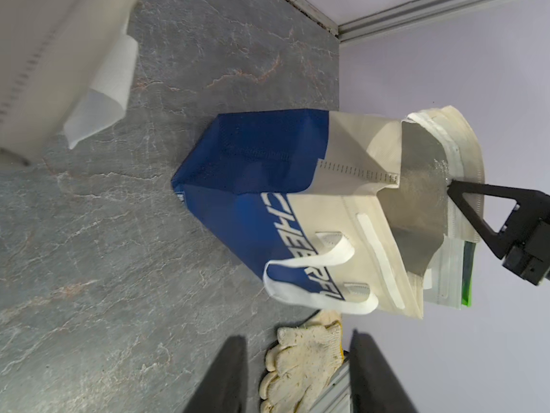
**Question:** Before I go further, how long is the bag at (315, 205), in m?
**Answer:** 0.319 m

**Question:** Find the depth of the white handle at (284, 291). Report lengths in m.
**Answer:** 0.312 m

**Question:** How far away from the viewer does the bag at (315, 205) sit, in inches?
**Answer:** 10.1 in

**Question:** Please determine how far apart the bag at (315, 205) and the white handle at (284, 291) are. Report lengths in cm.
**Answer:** 10.3 cm

